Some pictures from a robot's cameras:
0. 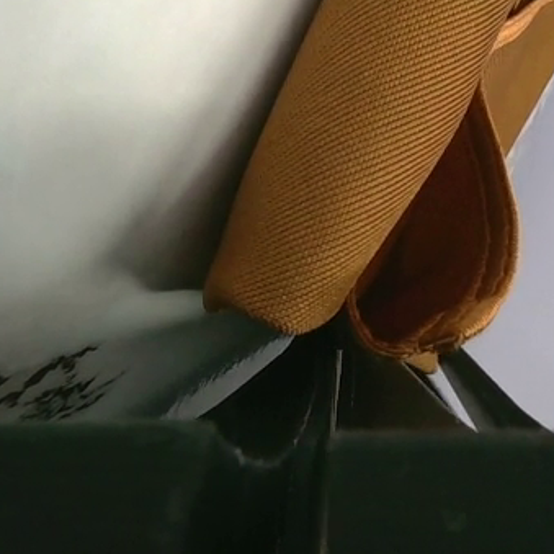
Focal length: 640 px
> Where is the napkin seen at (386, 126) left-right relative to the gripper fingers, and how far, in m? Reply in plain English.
0.008 meters to the right, more or less.
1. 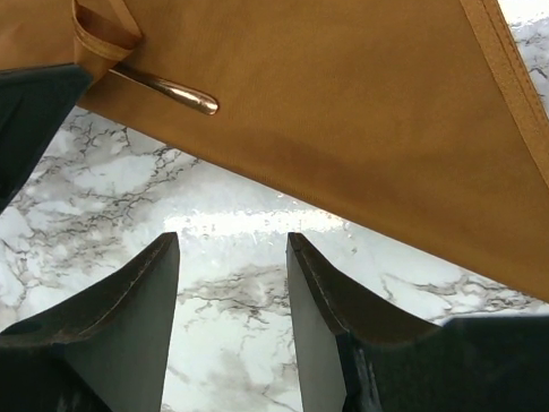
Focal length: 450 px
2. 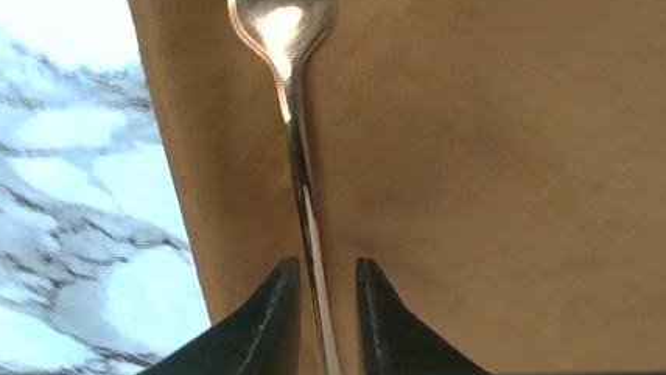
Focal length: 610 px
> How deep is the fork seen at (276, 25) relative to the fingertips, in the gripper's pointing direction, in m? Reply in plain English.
0.037 meters.
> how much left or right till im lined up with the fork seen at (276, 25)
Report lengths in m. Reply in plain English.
About 0.011 meters to the left.
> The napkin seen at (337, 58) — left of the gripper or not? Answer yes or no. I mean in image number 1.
no
